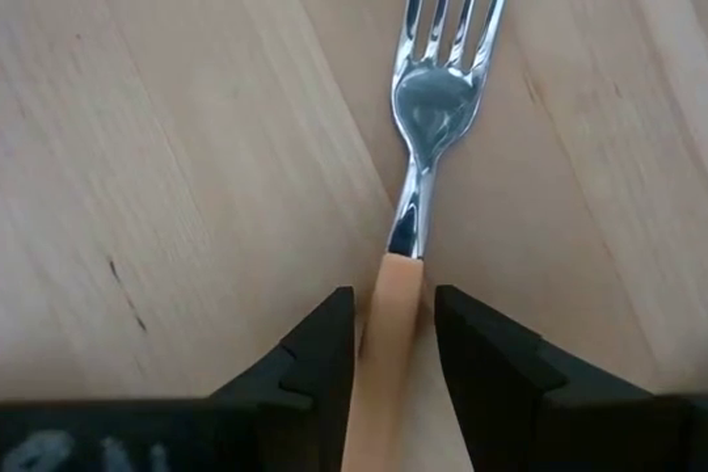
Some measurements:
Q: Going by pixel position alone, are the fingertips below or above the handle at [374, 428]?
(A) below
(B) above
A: B
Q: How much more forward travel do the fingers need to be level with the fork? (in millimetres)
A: 12 millimeters
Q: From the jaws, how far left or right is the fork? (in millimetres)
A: right by 8 millimeters
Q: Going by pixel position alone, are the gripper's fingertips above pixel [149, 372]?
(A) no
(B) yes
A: B
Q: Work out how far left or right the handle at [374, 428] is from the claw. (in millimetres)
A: left by 7 millimeters
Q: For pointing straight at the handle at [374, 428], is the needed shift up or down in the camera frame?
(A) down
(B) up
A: A
